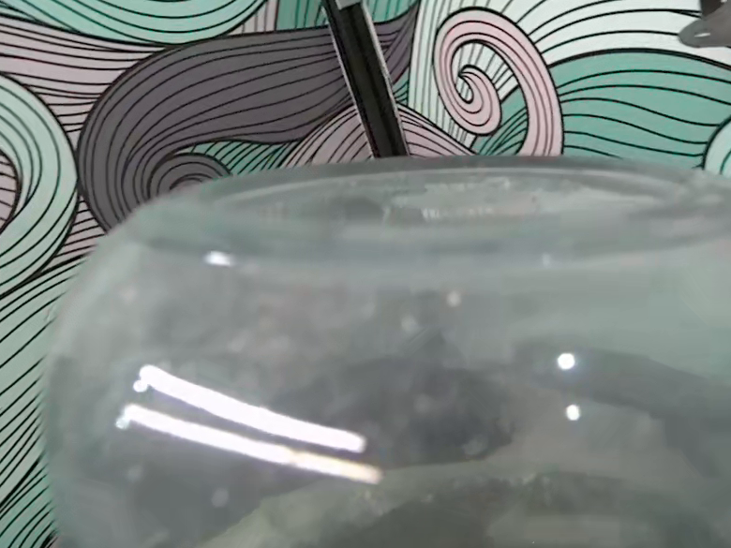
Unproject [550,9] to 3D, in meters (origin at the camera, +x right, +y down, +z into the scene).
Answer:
(0.145, -0.191, 0.458)

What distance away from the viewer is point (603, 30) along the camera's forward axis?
0.43 m

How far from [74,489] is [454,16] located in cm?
51.2

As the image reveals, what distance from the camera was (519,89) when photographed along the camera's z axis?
524 millimetres

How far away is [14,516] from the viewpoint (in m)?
0.64

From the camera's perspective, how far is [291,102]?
67.1 centimetres

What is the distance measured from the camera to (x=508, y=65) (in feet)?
1.71

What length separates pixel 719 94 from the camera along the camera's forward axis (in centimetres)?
37.7

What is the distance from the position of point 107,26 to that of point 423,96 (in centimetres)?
29.3

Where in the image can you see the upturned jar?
[444, 449]

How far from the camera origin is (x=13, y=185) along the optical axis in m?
0.57

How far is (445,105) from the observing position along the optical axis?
0.62 m

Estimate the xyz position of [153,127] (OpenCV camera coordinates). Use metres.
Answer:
(-0.191, -0.130, 0.614)
